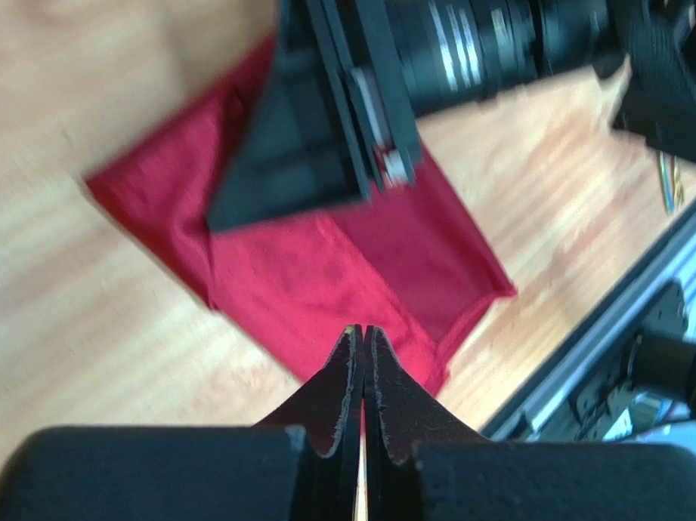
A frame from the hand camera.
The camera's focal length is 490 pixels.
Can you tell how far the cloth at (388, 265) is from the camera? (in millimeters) approx. 317 mm
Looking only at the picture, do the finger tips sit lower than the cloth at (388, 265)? yes
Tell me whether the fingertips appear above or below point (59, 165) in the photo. below
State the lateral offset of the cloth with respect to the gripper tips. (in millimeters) right: 13 mm
